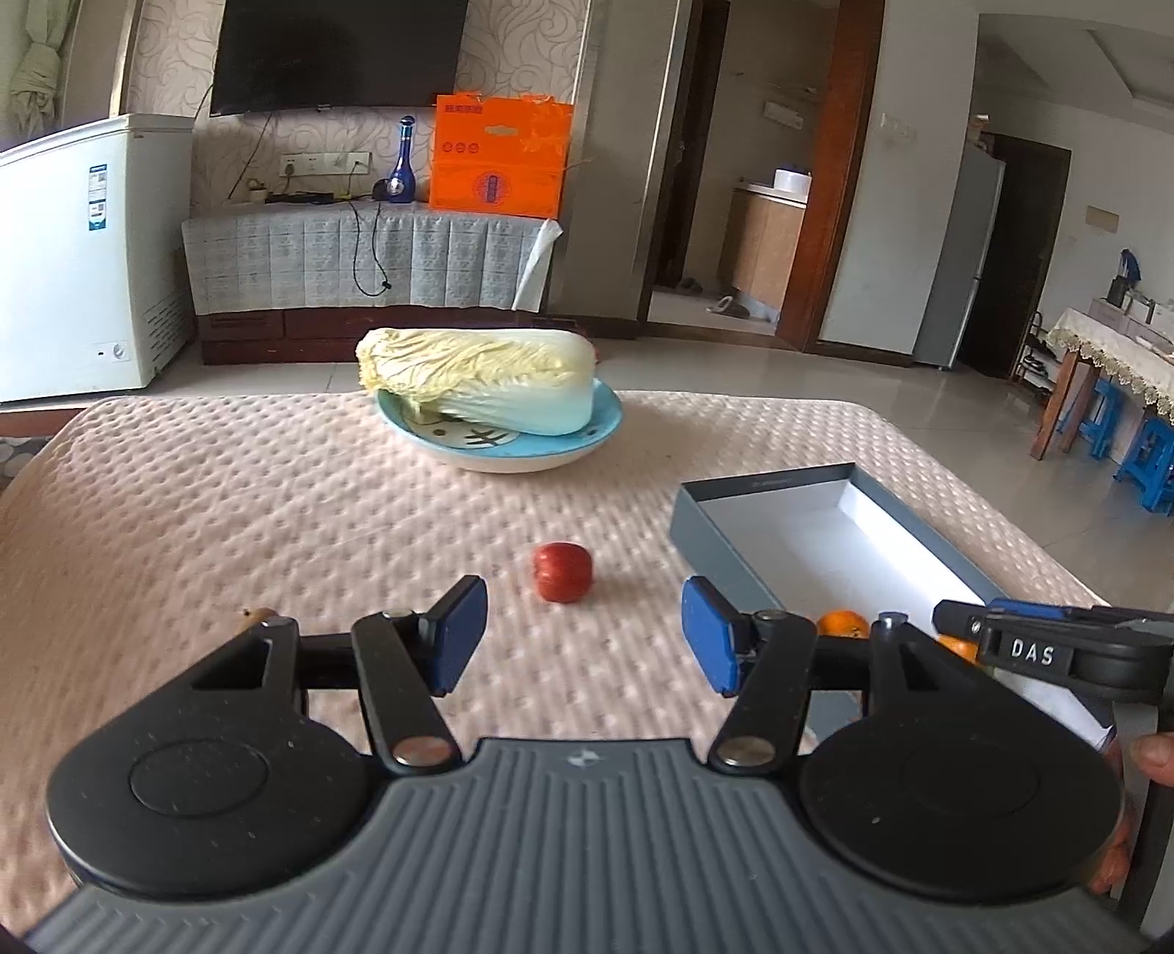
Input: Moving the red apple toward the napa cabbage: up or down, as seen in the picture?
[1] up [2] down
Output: 1
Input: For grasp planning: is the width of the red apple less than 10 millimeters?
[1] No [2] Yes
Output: 1
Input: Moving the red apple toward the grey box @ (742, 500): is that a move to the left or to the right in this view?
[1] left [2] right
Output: 2
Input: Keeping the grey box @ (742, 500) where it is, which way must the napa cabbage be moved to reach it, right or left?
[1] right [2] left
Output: 1
